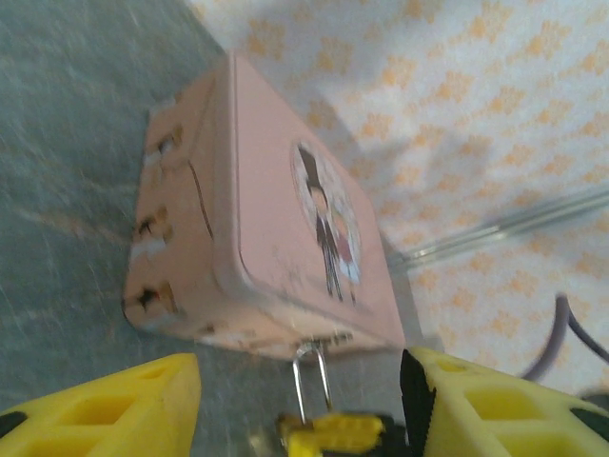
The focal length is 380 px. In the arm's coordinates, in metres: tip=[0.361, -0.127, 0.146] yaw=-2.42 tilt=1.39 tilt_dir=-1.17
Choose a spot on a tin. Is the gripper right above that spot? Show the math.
Tin: pixel (276, 200)
Going straight down, the gripper lands at: (9, 442)
Error right in the picture ≈ 0.042 m
Error up in the picture ≈ 0.128 m
Picture right, in the arm's axes = (cos(yaw), sin(yaw)) = (cos(-2.42), sin(-2.42)) = (-0.751, -0.661)
Picture up, in the arm's axes = (-sin(yaw), cos(yaw)) = (0.661, -0.751)
Move = error right × picture right + error up × picture up = 0.042 × (-0.751, -0.661) + 0.128 × (0.661, -0.751) = (0.053, -0.124) m
Goal = tip + move = (0.361, -0.127) + (0.053, -0.124) = (0.414, -0.251) m
Length of the move = √(0.053² + (-0.124)²) = 0.135 m
Lined up (within 0.02 m)? 0.135 ≥ 0.02, so no
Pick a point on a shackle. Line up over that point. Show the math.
Shackle: pixel (312, 376)
Going straight down, the gripper lands at: (9, 442)
Error right in the picture ≈ 0.227 m
Error up in the picture ≈ 0.103 m
Picture right, in the arm's axes = (cos(yaw), sin(yaw)) = (cos(-2.42), sin(-2.42)) = (-0.751, -0.661)
Picture up, in the arm's axes = (-sin(yaw), cos(yaw)) = (0.661, -0.751)
Move = error right × picture right + error up × picture up = 0.227 × (-0.751, -0.661) + 0.103 × (0.661, -0.751) = (-0.102, -0.227) m
Goal = tip + move = (0.361, -0.127) + (-0.102, -0.227) = (0.259, -0.354) m
Length of the move = √((-0.102)² + (-0.227)²) = 0.249 m
Lined up to begin with (within 0.02 m)? 0.249 ≥ 0.02, so no
